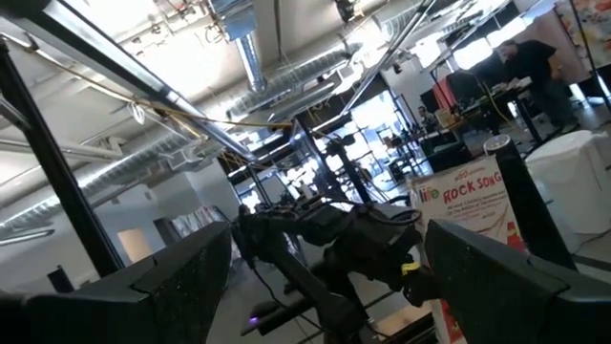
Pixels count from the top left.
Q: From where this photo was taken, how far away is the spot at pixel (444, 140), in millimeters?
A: Roughly 4920 mm.
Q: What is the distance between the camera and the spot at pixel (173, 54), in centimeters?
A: 306.0 cm.
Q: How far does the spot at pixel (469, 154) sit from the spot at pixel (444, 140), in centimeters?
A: Looks like 45.0 cm.
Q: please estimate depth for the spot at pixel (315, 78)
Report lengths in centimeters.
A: About 487.7 cm from the camera.
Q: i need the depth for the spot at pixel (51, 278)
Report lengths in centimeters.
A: Its depth is about 366.2 cm.
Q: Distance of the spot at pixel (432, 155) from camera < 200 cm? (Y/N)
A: N
